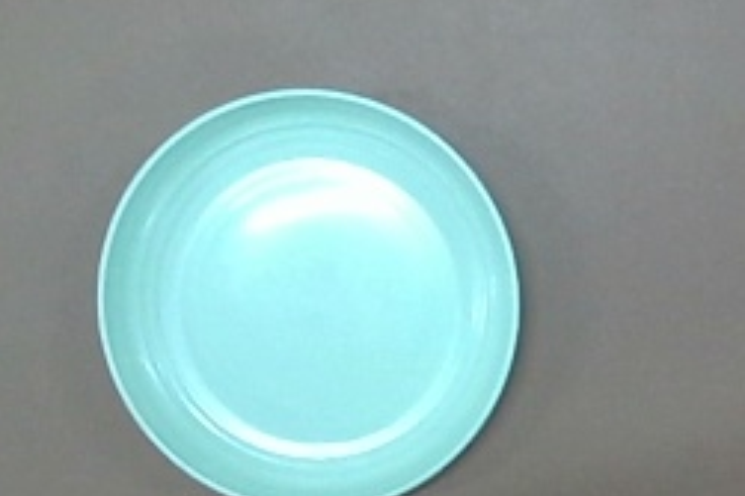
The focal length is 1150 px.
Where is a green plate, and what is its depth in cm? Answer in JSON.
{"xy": [310, 298], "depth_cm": 55.4}
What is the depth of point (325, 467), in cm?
55.7
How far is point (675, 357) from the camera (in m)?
0.560
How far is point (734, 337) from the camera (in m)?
0.558
